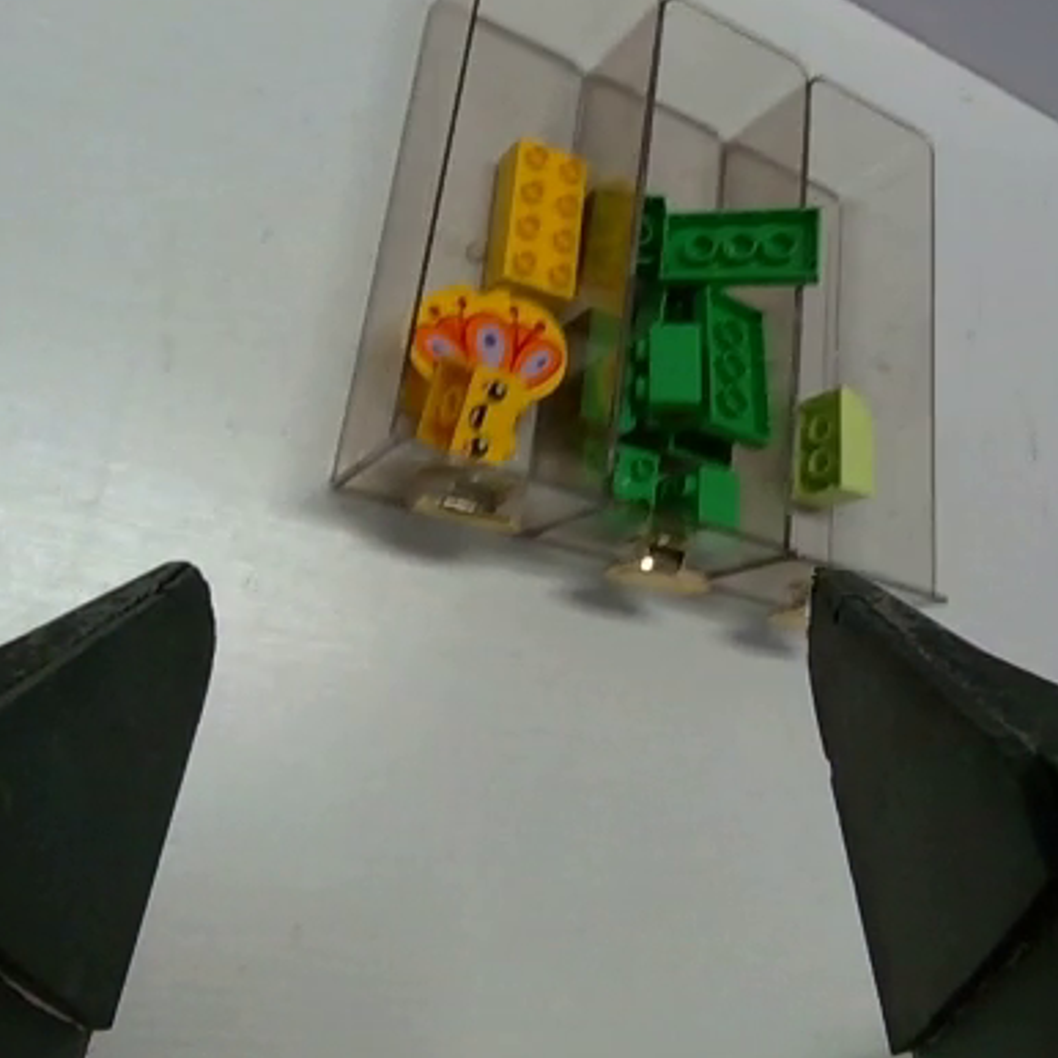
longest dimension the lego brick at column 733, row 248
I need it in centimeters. around 6.3 cm
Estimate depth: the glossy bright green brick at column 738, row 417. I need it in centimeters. around 42.3 cm
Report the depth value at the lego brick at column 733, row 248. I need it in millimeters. around 442 mm
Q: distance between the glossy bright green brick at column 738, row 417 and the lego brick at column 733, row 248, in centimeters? around 7.3 cm
